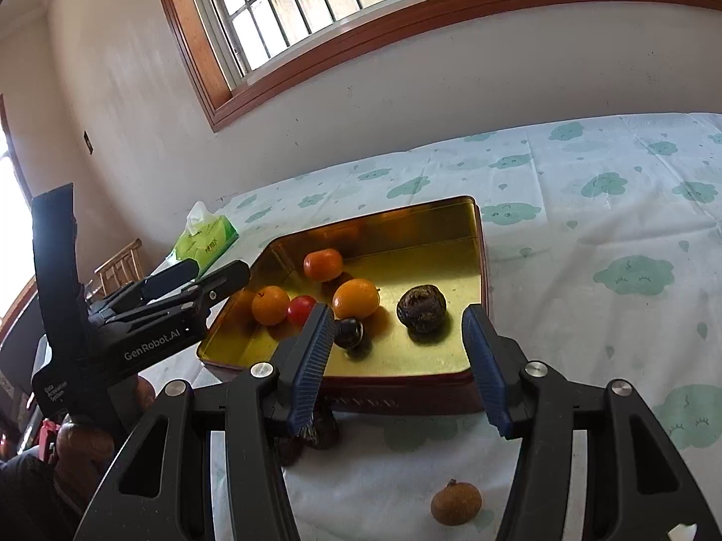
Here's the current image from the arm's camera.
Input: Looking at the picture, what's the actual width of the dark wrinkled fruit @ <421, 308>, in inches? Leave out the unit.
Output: 1.4
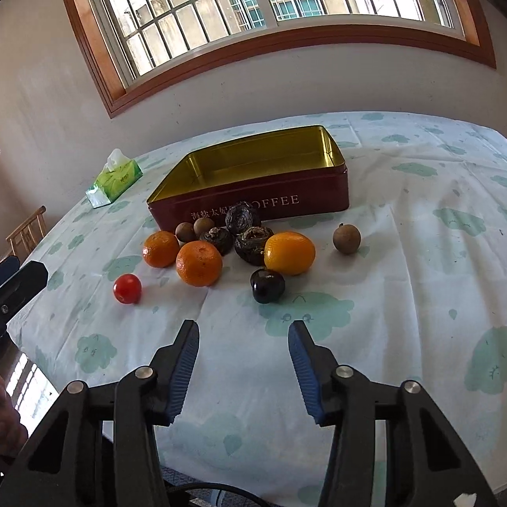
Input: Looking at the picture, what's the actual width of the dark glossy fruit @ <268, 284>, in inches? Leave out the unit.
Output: 1.0
